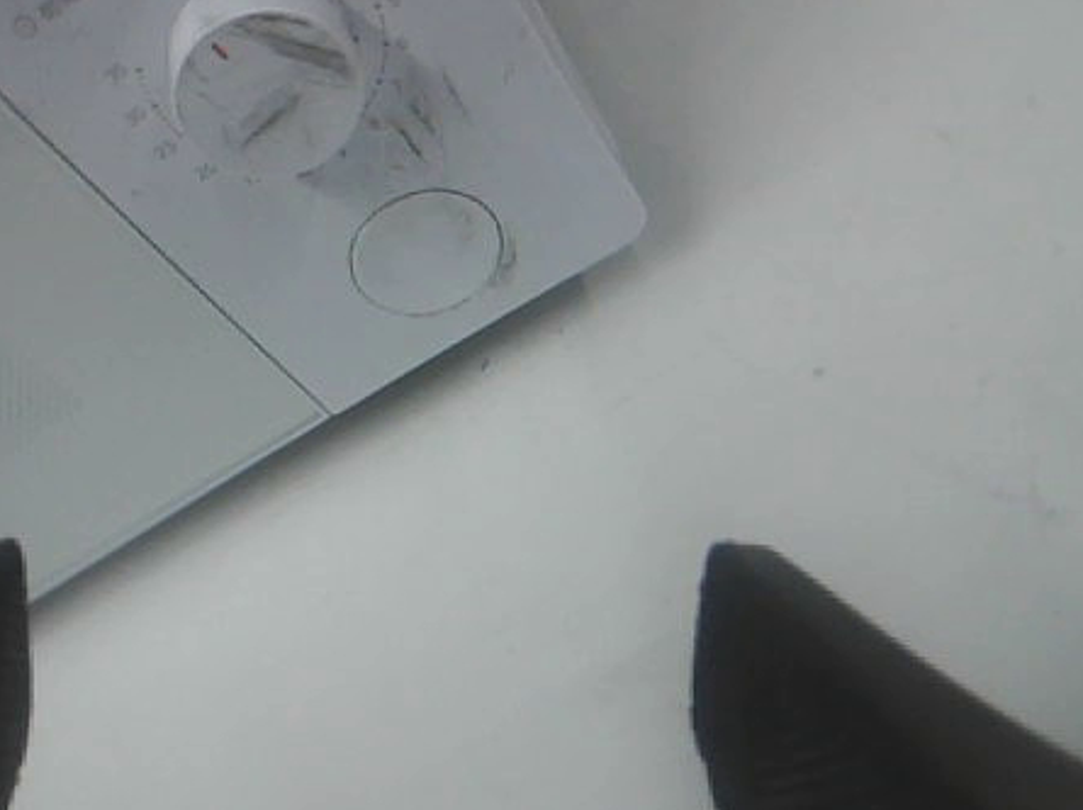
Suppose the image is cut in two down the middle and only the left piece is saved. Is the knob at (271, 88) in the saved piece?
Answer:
yes
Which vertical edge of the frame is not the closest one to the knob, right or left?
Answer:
right
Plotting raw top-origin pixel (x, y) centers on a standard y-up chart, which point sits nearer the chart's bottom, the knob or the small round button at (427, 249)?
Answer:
the knob
